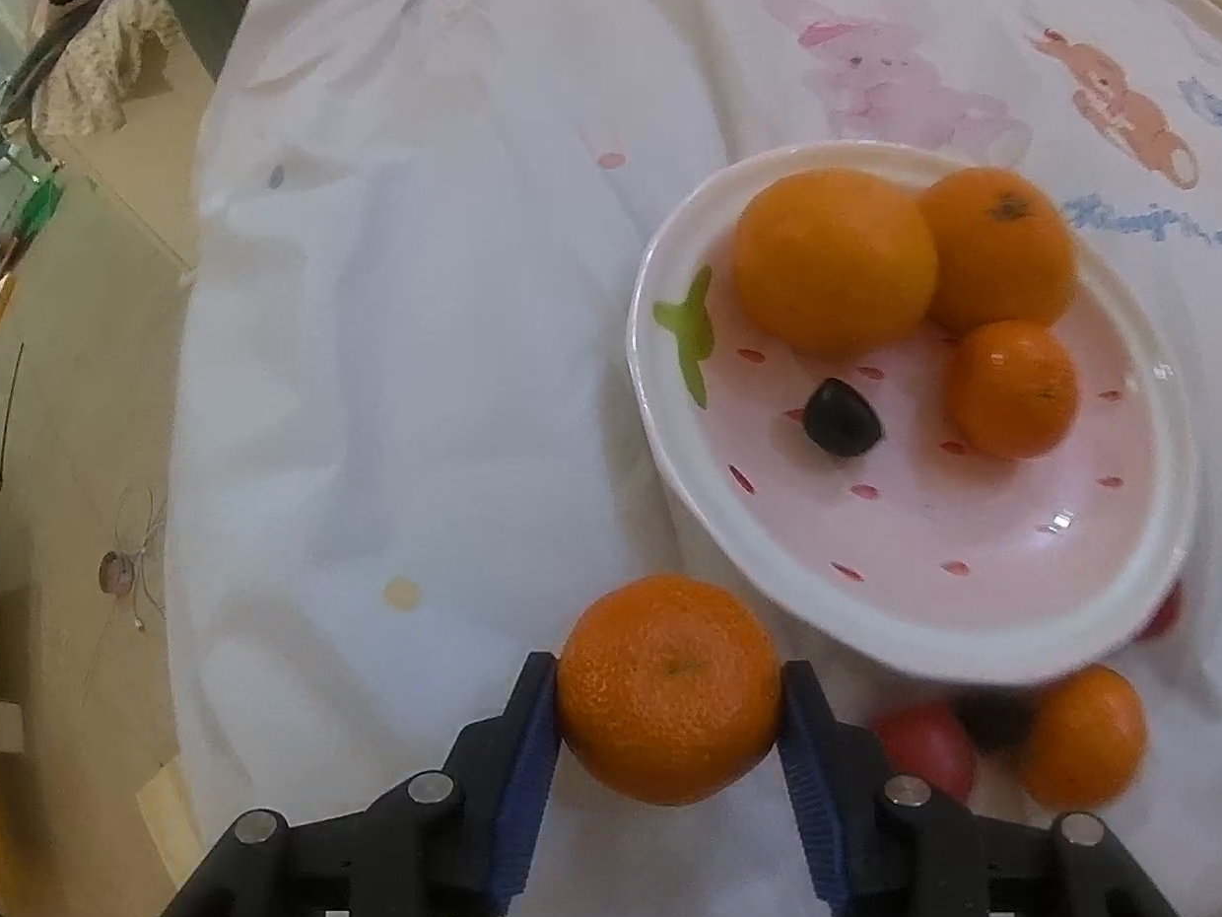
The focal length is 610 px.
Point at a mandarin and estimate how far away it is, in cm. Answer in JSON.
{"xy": [668, 688], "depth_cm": 10.1}
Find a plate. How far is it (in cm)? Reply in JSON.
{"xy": [1146, 568], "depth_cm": 14.3}
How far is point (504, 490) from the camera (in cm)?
16.0
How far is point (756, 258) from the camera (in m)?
0.16
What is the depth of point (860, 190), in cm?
15.1
